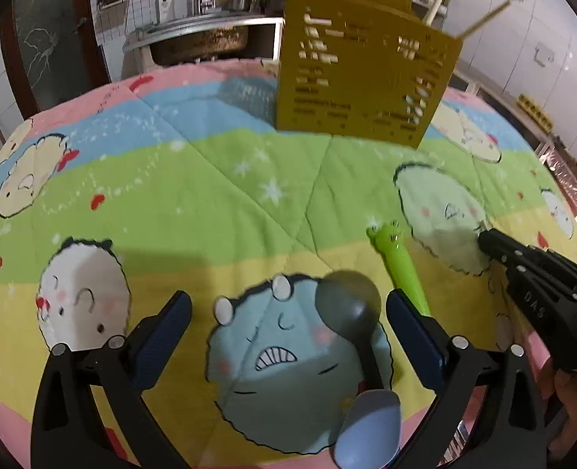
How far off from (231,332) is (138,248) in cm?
8.0

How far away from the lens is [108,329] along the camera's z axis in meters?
0.101

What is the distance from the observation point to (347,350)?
0.112 m

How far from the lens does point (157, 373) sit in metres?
0.070

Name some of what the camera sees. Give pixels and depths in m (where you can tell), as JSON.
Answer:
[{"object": "light blue spoon", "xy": [369, 432]}, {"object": "yellow slotted utensil holder", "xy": [361, 81], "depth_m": 0.160}, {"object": "sink counter", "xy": [207, 31], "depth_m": 0.647}, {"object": "dark grey spoon", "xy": [349, 308], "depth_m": 0.123}, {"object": "green frog-handled utensil", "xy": [397, 254], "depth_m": 0.135}]

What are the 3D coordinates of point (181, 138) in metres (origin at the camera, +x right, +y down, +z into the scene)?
(-0.094, -0.084, 0.182)

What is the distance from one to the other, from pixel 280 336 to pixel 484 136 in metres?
0.396

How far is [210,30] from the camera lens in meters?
0.652

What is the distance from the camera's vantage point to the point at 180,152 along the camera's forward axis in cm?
17.4

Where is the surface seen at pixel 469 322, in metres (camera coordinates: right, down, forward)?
(0.125, 0.062, 0.121)

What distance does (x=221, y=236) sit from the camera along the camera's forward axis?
5.55 inches

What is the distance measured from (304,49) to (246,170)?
10.4 centimetres

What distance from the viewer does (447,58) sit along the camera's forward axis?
0.126 meters

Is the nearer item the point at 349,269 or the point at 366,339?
the point at 366,339

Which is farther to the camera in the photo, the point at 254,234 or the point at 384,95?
the point at 384,95

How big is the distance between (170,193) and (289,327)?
0.392ft

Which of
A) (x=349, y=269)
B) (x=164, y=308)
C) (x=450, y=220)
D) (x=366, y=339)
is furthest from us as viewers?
(x=450, y=220)

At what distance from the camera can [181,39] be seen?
632 mm
